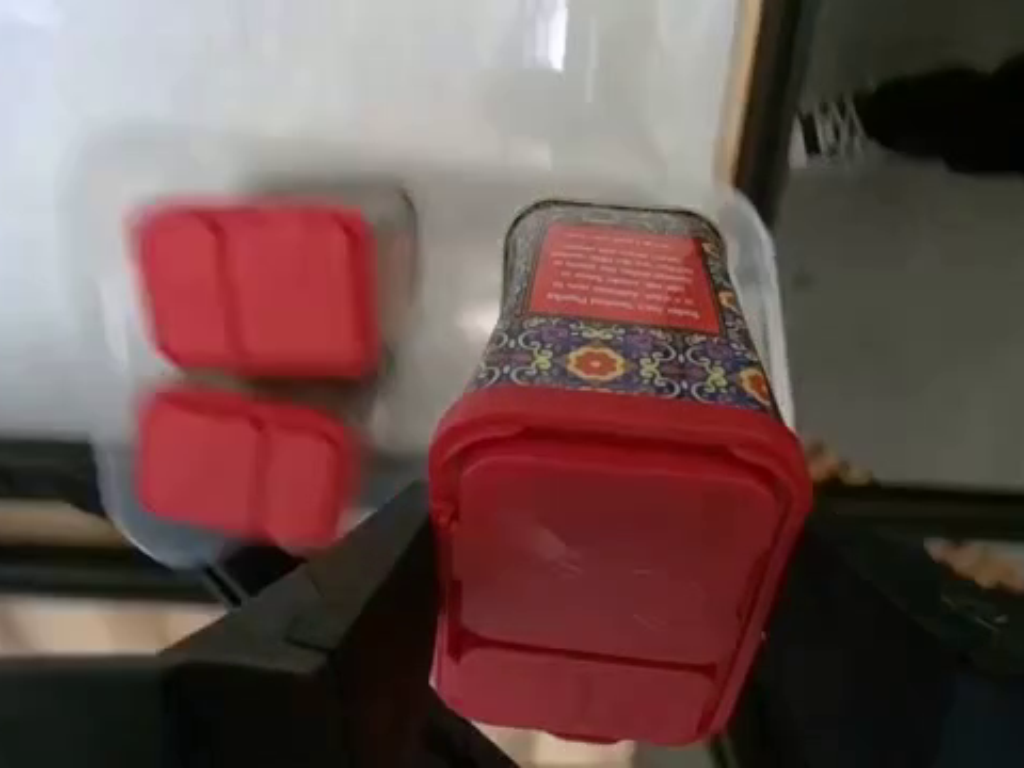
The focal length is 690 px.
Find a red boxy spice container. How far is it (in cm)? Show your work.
Location: (619, 491)
Edge pixels: (429, 466), (806, 478)
Size in the image = √((806 - 429)² + (478 - 466)²) = 377 px
Actual size ≈ 4.6 cm
Distance = focal length × actual size / size in the image = 690 × 4.6 / 377 = 8.4 cm
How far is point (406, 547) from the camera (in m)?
0.08
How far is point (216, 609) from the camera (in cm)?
31.5
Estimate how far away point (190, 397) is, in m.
0.21
